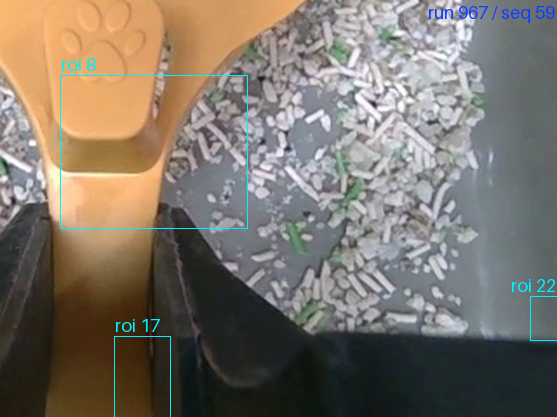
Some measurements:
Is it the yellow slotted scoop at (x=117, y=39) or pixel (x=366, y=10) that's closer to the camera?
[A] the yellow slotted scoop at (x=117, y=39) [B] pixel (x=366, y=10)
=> [A] the yellow slotted scoop at (x=117, y=39)
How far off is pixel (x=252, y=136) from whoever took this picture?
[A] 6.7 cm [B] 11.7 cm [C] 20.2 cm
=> [C] 20.2 cm
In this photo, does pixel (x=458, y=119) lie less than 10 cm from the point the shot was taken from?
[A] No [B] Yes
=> [A] No
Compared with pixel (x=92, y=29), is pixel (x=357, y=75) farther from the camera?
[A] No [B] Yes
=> [B] Yes
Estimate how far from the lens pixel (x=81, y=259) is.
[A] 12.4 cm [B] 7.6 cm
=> [A] 12.4 cm
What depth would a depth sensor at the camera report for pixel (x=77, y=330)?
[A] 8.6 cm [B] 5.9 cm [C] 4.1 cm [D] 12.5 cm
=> [D] 12.5 cm
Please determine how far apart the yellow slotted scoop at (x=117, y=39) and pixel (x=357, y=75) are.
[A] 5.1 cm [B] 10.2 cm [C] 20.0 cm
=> [B] 10.2 cm
